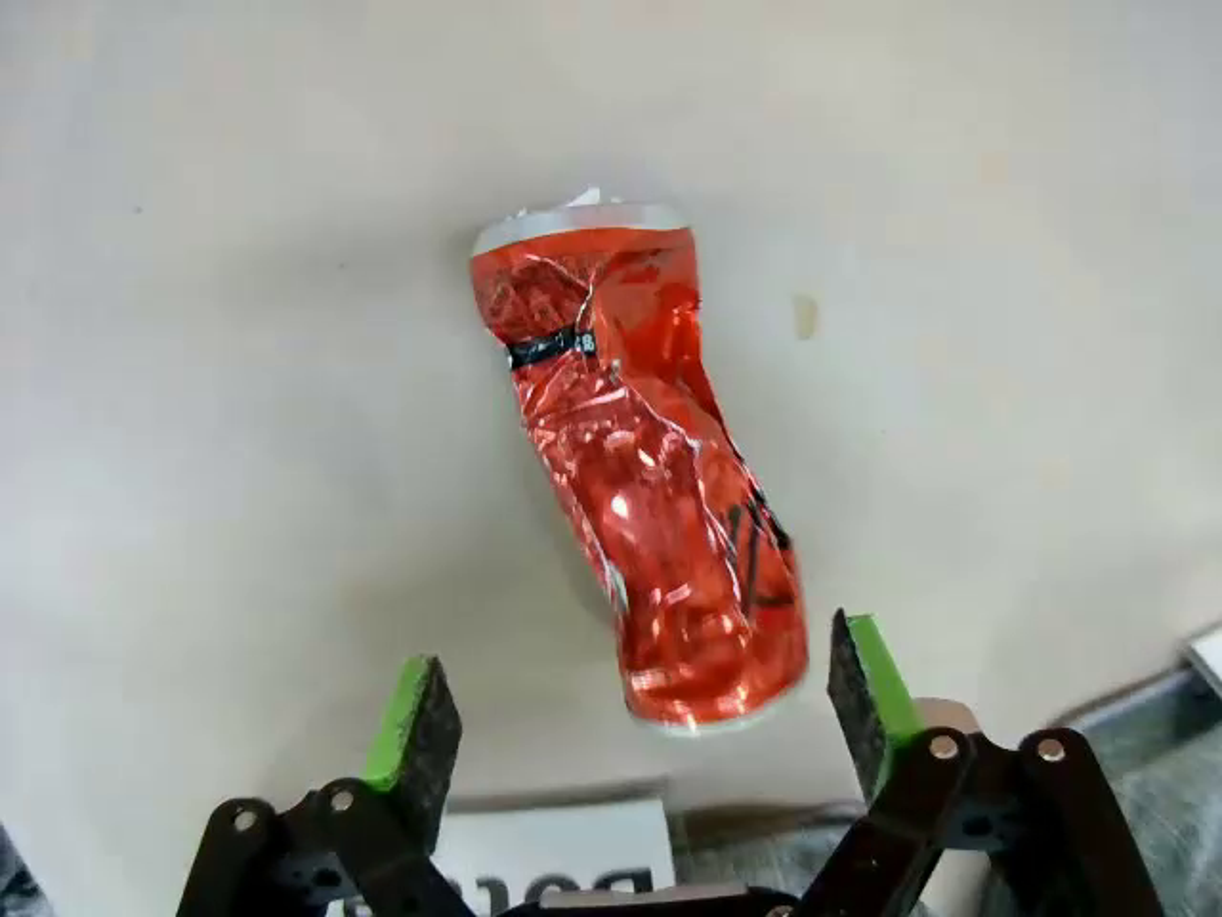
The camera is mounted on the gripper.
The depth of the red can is 15.5 cm.
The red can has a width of 4.2 cm.
